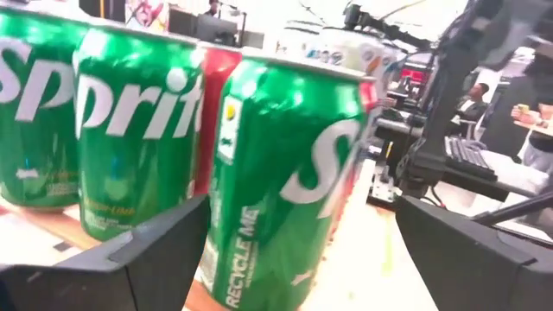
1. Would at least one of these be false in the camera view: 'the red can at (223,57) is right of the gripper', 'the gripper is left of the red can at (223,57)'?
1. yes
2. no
1.
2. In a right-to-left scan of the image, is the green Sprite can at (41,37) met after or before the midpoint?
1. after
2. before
1.
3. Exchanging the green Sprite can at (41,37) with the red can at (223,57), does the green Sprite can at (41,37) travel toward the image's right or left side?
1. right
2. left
1.
